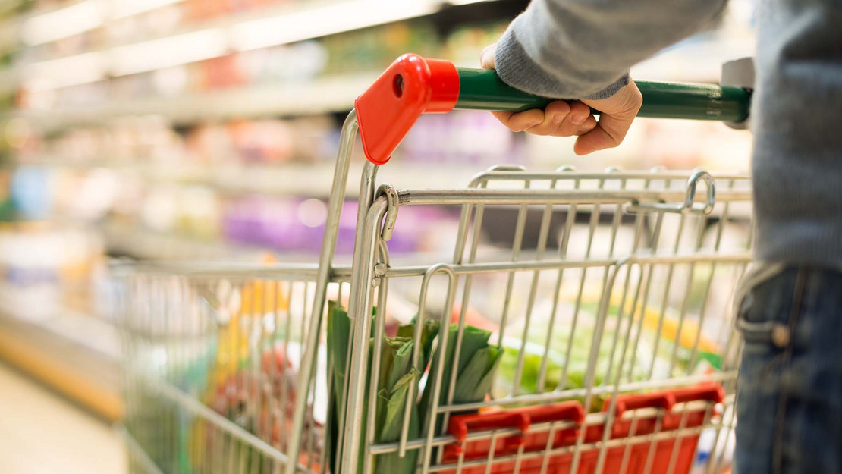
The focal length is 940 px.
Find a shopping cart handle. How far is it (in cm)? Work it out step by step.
Pixel: (495, 94)
Opposite edges: (353, 105), (748, 98)
Size in the image = sqrt((748 - 353)**2 + (105 - 98)**2) = 395 px
True size ~ 28.7 cm
Distance = focal length * true size / size in the image = 940 * 28.7 / 395 = 68.3 cm
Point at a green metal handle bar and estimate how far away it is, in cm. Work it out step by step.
Pixel: (652, 98)
Opposite edges: (460, 91), (749, 104)
Size in the image = sqrt((749 - 460)**2 + (104 - 91)**2) = 289 px
True size ~ 24.0 cm
Distance = focal length * true size / size in the image = 940 * 24.0 / 289 = 78.1 cm
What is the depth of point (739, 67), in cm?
87.5
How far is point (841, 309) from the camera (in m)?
0.561
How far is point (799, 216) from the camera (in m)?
0.566
